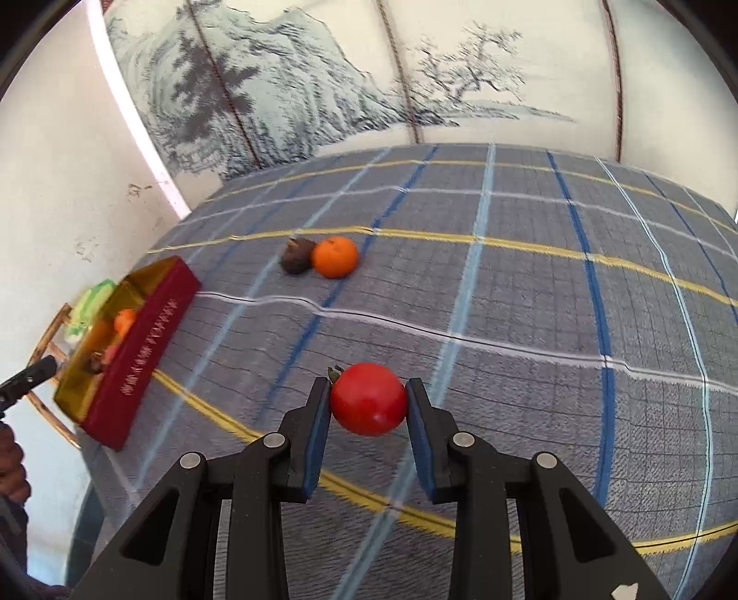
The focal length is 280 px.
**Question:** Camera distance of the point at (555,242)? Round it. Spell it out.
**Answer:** Twenty-one centimetres

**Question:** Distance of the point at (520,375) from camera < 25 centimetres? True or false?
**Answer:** True

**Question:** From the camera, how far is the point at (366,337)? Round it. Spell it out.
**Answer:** Nineteen centimetres

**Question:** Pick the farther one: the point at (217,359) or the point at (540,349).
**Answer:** The point at (217,359)

